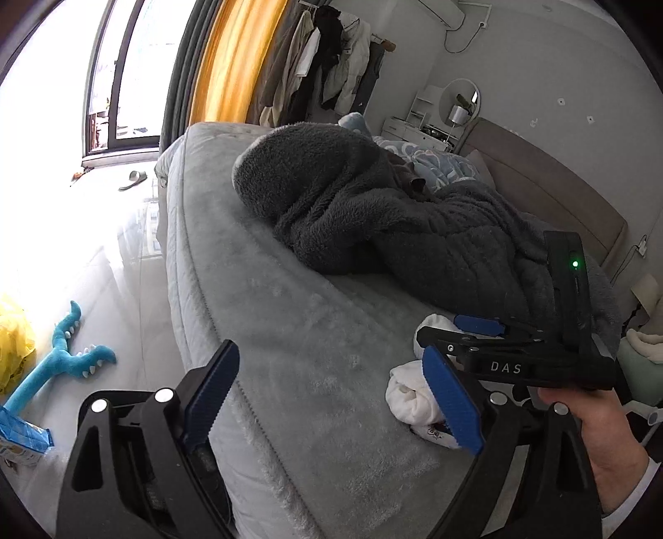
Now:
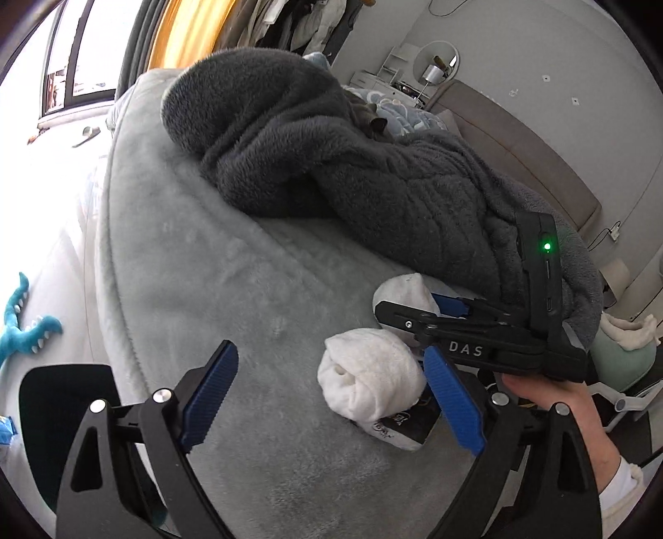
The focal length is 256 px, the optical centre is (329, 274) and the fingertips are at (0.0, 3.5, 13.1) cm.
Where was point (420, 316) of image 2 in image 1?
[461, 340]
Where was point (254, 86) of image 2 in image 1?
[319, 162]
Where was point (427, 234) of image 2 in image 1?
[465, 283]
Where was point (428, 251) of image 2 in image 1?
[466, 297]
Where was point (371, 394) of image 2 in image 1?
[428, 402]
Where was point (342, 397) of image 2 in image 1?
[406, 408]
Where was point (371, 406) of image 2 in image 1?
[428, 411]
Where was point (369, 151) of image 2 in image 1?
[416, 217]
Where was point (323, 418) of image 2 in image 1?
[390, 427]
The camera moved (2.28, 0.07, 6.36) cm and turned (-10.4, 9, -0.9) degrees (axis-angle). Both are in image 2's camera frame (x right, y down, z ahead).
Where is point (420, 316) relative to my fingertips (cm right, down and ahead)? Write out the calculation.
In image 1: (461, 340)
Lens distortion: too large to triangulate
Estimated depth ≈ 17.1 cm
Right of the camera ≈ 6.5 cm
Down from the camera ≈ 3.0 cm
From the fingertips = (right, down, depth) - fingertips = (6.5, 3.0, 17.1) - (0.0, 3.5, 13.1) = (6.5, -0.5, 4.0) cm
Would the fingertips close on that exact spot? no
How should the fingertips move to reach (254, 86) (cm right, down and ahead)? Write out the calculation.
In image 1: (319, 162)
Lens distortion: too large to triangulate
Estimated depth ≈ 20.2 cm
Right of the camera ≈ -7.8 cm
Down from the camera ≈ -19.5 cm
From the fingertips = (right, down, depth) - fingertips = (-7.8, -19.5, 20.2) - (0.0, 3.5, 13.1) = (-7.8, -23.0, 7.1) cm
Would the fingertips close on that exact spot? no
